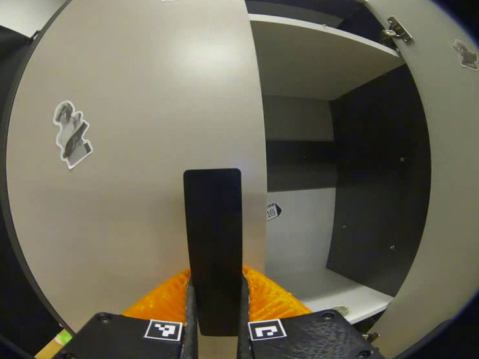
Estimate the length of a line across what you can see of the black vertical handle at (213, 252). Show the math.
Physical size: about 2.9 cm
Edges: (188, 253), (242, 251)
Size in pixels = sqrt((242 - 188)^2 + (253 - 251)^2) = 54 px
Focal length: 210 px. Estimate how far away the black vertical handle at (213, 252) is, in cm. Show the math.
Depth = focal length * physical size / size in pixels = 210 * 2.9 / 54 = 11.3 cm
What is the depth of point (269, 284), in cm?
9.6
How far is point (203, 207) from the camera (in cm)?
10.4
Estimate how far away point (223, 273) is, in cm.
10.3
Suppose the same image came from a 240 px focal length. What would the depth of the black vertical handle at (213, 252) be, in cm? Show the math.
Depth = focal length * physical size / size in pixels = 240 * 2.9 / 54 = 12.9 cm
